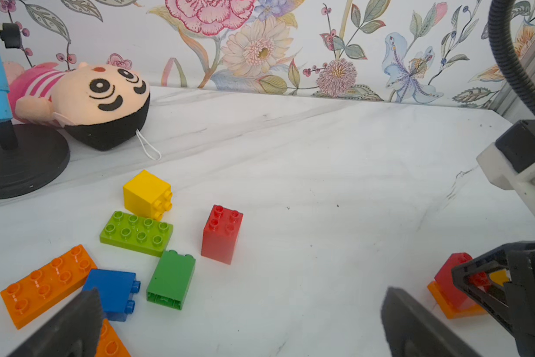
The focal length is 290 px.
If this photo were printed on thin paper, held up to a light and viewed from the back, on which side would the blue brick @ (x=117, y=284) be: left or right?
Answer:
right
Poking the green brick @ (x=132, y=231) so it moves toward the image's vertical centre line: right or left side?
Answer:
left
